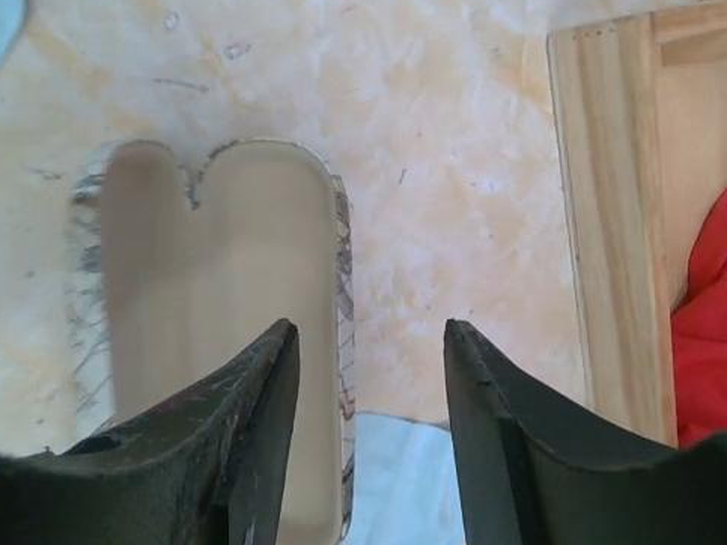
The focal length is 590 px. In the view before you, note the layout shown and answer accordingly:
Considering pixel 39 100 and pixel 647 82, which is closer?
pixel 39 100

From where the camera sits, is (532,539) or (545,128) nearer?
(532,539)

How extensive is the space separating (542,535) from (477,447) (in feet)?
0.12

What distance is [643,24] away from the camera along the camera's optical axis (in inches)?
10.38

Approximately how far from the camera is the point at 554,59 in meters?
0.30

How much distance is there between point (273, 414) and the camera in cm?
10.9

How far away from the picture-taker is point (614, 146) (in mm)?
290

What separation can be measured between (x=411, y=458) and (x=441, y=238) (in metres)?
0.11

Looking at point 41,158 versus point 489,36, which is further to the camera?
point 489,36

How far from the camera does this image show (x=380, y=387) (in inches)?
11.23

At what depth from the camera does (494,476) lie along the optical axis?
8.7 centimetres

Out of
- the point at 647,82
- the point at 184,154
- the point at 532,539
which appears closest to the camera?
the point at 532,539

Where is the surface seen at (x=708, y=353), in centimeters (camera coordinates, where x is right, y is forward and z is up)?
(21.9, 36.4, -5.1)

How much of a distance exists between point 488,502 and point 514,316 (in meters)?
0.24

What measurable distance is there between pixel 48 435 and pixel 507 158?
9.35 inches

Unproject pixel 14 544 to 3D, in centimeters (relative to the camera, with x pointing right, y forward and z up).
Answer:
(-2.3, 4.0, -1.8)

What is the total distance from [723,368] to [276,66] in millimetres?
328

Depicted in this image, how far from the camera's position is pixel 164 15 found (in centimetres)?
20.8

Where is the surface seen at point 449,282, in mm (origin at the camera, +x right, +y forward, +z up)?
(43, 297, -5)

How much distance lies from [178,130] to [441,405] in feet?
0.61

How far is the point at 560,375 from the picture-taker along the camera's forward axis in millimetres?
355

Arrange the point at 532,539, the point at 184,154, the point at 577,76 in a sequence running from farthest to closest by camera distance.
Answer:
the point at 577,76 > the point at 184,154 > the point at 532,539

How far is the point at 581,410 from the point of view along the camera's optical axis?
89 millimetres
